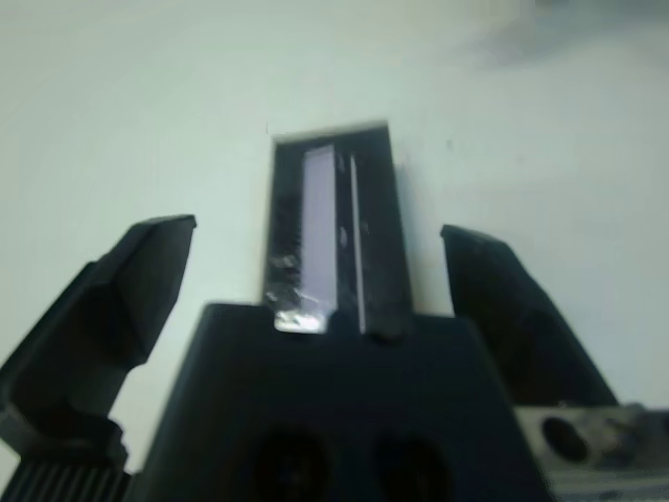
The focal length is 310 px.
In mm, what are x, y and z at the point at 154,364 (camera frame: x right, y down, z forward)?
(-75, 51, 141)

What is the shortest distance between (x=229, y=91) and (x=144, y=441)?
0.210m

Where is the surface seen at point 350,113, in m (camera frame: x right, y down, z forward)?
(0.018, -0.082, 0.180)

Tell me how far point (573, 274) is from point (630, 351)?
0.032 meters

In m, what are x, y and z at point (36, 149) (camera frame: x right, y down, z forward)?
(-0.224, -0.082, 0.239)

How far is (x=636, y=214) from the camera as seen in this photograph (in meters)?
0.123

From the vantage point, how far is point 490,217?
136mm

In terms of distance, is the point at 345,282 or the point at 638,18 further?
the point at 638,18

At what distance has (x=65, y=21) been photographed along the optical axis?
0.340 m

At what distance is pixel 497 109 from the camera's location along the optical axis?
0.159 meters

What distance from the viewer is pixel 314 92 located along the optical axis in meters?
0.195

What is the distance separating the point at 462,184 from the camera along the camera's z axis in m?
0.145

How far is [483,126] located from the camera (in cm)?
15.6

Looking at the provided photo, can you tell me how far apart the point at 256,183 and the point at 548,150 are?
0.146 m

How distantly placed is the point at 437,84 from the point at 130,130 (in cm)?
20.8

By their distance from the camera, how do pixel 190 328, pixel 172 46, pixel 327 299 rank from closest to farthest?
pixel 327 299 < pixel 190 328 < pixel 172 46

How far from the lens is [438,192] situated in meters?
0.146

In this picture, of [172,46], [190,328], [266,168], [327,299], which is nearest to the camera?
[327,299]

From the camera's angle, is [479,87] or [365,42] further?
[365,42]

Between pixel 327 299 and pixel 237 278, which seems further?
pixel 237 278

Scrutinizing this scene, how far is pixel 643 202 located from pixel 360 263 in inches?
4.81

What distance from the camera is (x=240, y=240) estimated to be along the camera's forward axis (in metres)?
0.159

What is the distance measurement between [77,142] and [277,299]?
223 millimetres
